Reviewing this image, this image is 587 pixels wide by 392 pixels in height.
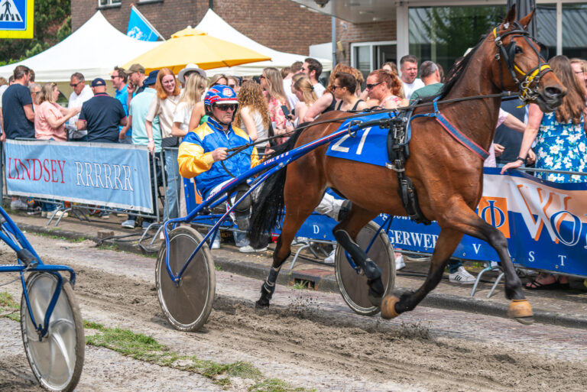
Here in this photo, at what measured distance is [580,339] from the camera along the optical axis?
5848 mm

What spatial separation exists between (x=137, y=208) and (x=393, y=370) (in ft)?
21.2

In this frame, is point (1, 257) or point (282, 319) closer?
point (282, 319)

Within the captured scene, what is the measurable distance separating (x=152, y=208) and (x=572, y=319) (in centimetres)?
605

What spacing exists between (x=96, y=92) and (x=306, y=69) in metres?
3.37

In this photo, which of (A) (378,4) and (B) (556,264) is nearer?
(B) (556,264)

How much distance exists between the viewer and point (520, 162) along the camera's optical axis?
282 inches

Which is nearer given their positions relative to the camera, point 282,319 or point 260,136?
point 282,319

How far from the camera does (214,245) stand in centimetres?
1016

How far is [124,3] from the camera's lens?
26.9 meters

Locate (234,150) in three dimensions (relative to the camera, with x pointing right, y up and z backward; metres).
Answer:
(-0.50, 0.39, -6.59)

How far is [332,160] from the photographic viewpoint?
6.21 meters

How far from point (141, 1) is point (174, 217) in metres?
17.5

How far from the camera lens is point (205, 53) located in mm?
14266

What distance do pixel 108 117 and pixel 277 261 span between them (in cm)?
616

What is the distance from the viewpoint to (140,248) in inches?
407

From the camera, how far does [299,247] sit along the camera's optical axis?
9.76 m

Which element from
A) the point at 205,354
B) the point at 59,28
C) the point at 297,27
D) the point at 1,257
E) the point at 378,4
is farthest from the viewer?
the point at 59,28

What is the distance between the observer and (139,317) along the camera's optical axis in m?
6.79

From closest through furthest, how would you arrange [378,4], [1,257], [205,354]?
[205,354], [1,257], [378,4]

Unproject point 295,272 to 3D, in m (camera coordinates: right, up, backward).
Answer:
(0.02, -0.83, -8.48)

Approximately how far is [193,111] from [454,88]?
15.0ft

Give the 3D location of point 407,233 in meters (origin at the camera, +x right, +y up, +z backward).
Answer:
(1.17, -0.38, -7.97)
